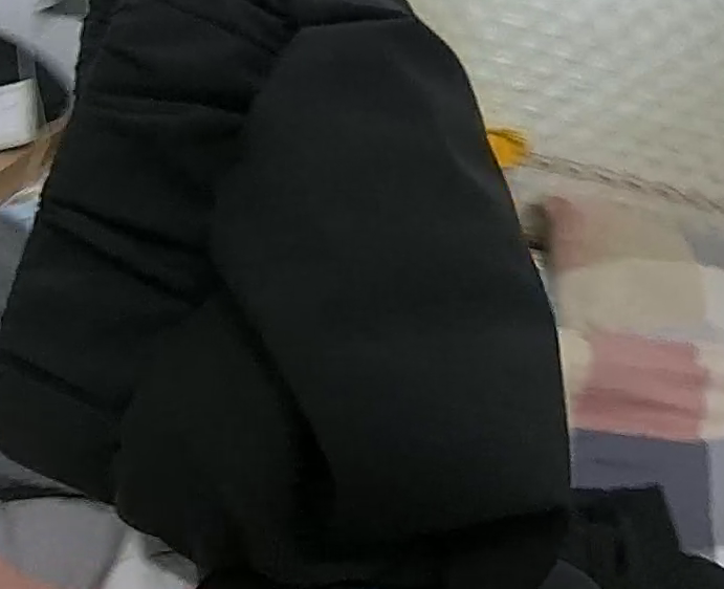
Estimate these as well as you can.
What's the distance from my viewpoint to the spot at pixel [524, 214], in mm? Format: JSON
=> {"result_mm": 1112}
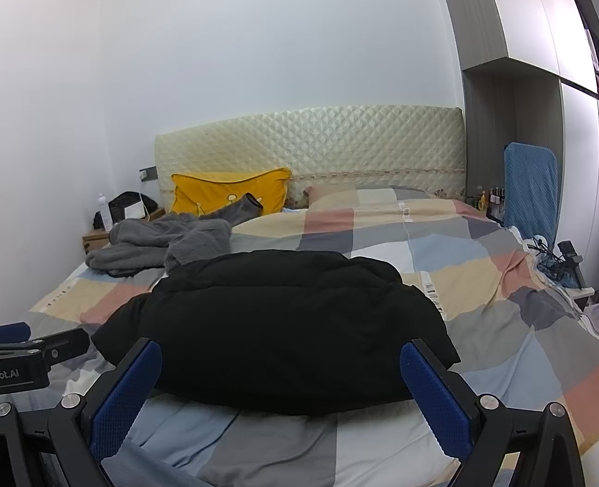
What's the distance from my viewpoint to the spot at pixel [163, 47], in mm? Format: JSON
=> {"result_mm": 1329}
